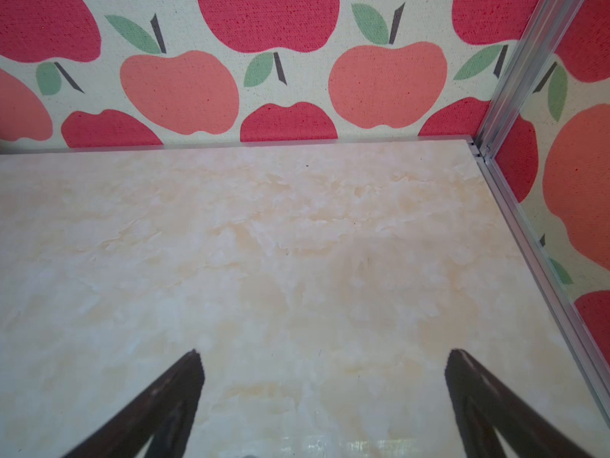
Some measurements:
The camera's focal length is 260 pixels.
Q: From the camera's point of view, which is nearer: the spot at pixel (459, 100) or the spot at pixel (221, 276)?
A. the spot at pixel (221, 276) B. the spot at pixel (459, 100)
A: A
Q: From the camera's point of view, which is nearer: the spot at pixel (494, 186) or the spot at pixel (311, 405)?
A. the spot at pixel (311, 405) B. the spot at pixel (494, 186)
A: A
Q: From the camera's point of view, which is nearer: the spot at pixel (260, 47) or the spot at pixel (132, 108)?
A. the spot at pixel (260, 47) B. the spot at pixel (132, 108)
A: A
Q: distance the spot at pixel (494, 186) and the spot at pixel (221, 276)
A. 40.6 centimeters B. 81.1 centimeters
A: A
Q: Compute the depth of the spot at pixel (189, 145) in camera coordinates.
A. 47.6 centimeters B. 108.5 centimeters C. 71.8 centimeters
A: A
